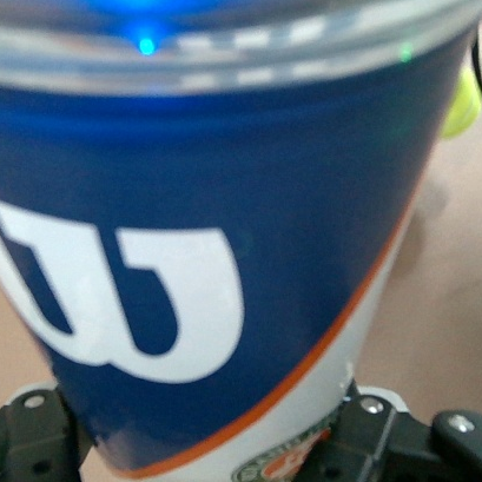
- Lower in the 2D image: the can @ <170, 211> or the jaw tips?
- the jaw tips
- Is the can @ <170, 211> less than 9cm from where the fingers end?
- no
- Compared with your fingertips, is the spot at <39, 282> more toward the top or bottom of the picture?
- top
